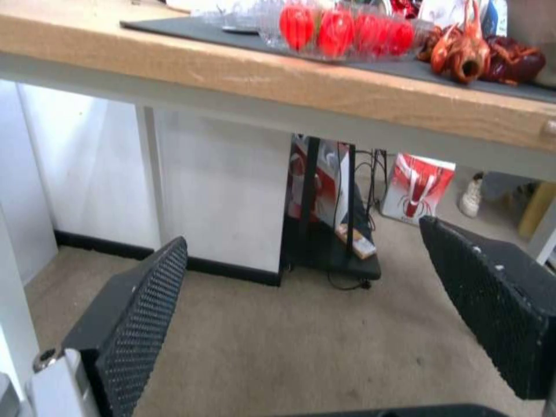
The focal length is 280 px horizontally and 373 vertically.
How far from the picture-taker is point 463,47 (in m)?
0.213

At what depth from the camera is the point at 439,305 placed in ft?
3.814

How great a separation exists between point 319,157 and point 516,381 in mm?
1053

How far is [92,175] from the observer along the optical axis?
3.257 feet

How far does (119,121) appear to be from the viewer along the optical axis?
2.999 feet

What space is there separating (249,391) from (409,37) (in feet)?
2.502

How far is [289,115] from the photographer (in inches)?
8.96

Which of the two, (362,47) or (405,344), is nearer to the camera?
(362,47)

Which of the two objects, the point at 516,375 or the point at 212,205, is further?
the point at 212,205

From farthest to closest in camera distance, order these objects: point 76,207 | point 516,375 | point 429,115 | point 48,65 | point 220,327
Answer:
point 76,207
point 220,327
point 48,65
point 429,115
point 516,375

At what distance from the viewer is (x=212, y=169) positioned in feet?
3.113

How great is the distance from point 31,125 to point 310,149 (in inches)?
37.74

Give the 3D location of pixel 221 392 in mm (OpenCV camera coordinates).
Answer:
(-166, 376, 789)

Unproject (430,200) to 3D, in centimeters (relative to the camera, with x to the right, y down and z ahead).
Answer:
(80.4, -6.0, 150.4)

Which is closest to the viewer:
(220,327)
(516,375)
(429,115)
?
(516,375)

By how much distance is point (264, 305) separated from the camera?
1036 mm

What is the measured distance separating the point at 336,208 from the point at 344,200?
51mm

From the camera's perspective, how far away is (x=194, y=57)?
20.1 cm

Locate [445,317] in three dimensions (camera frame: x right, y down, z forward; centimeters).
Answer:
(65.8, 30.7, 111.8)

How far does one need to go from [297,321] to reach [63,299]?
2.634ft

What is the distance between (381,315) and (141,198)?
95.8cm

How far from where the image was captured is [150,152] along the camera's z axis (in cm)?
83.5

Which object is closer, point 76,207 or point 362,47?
point 362,47
